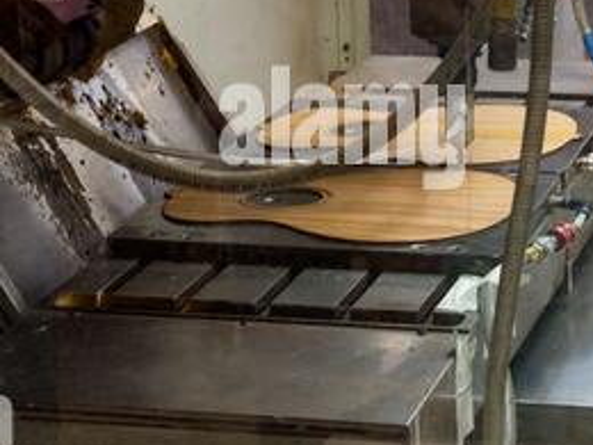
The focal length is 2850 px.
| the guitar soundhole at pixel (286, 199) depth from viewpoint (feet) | 12 |
